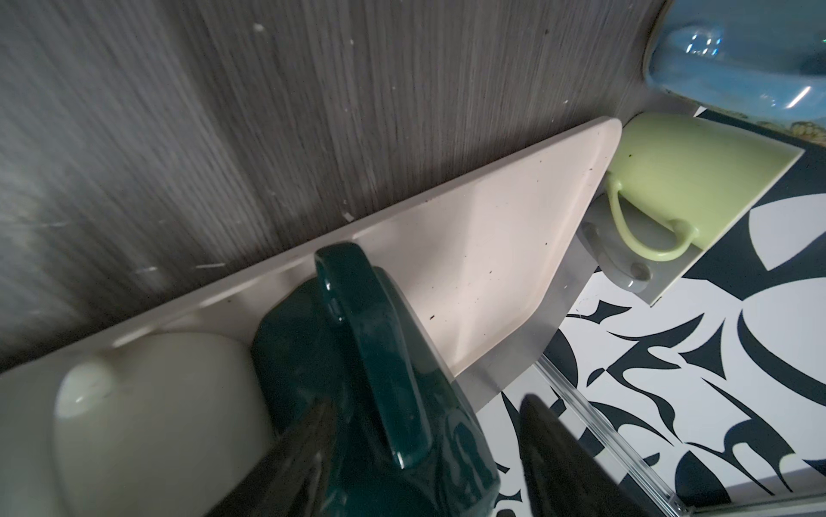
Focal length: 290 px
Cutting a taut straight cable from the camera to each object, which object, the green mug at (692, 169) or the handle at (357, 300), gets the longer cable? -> The green mug
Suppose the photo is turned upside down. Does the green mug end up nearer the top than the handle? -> No
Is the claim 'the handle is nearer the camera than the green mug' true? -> Yes
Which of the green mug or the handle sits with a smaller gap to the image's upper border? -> The green mug
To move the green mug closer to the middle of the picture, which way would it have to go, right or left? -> Left
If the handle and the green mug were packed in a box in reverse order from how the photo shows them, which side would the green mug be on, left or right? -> Left
